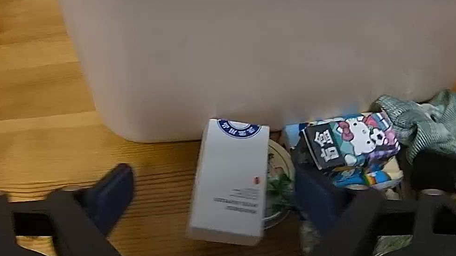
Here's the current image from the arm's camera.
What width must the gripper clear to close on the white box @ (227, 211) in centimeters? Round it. Approximately 3 cm
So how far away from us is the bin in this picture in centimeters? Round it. Approximately 12 cm
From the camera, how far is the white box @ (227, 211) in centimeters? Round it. Approximately 14 cm
